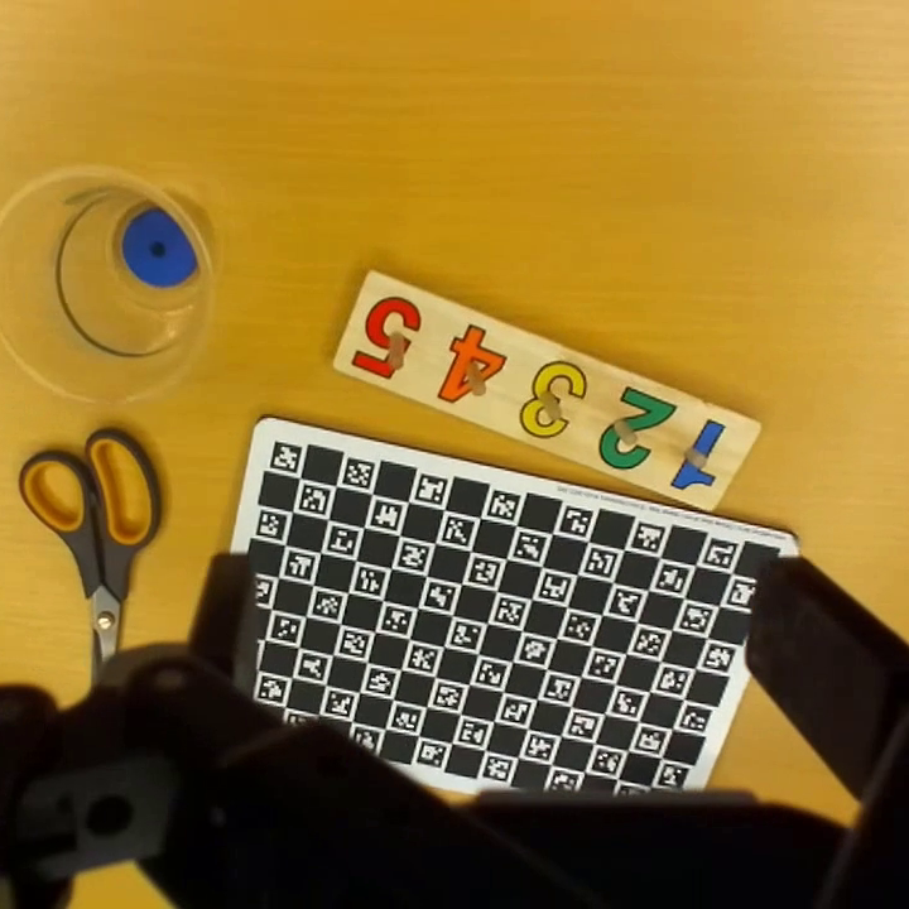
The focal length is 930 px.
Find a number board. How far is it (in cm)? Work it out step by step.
Pixel: (476, 368)
Endpoints: (350, 318), (737, 469)
Apparent span = sqrt((737 - 350)^2 + (469 - 318)^2) = 415 px
Actual span ≈ 21.5 cm
Depth = focal length * actual span / apparent span = 930 * 21.5 / 415 = 48.2 cm
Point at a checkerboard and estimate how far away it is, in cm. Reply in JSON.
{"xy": [505, 616], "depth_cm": 52.1}
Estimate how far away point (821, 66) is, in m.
0.419
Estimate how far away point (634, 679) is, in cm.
52.8
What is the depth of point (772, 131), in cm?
43.1
